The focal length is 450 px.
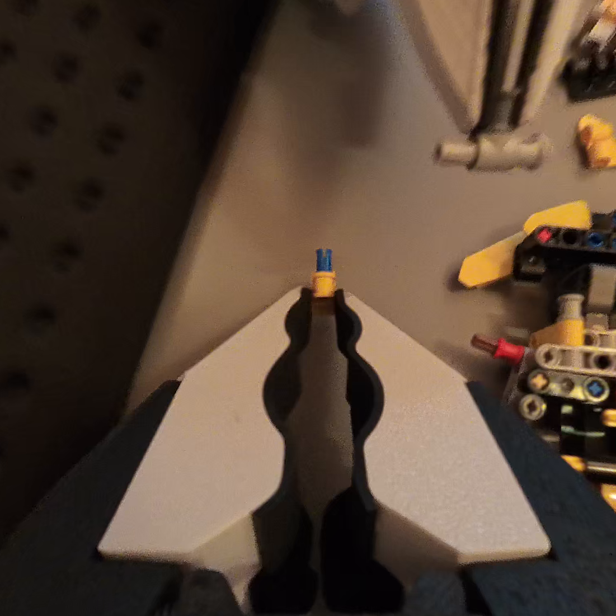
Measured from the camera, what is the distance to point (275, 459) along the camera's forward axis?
76 millimetres

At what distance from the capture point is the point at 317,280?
14.6cm

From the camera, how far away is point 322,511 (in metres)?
0.14

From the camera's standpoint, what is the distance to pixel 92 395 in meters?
0.14

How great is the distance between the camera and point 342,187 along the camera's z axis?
17.7cm

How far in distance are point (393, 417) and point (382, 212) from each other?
107mm

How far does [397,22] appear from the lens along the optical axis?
0.642 ft

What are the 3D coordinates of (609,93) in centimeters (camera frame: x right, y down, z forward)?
(12.1, -8.5, 18.1)

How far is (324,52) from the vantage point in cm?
19.3

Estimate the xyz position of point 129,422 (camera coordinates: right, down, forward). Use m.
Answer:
(-0.034, 0.022, 0.086)

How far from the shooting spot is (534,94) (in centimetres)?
9.1

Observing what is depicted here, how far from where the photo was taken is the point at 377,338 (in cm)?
10.8

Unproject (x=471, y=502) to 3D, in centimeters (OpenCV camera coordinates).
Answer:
(2.6, 3.1, 6.7)
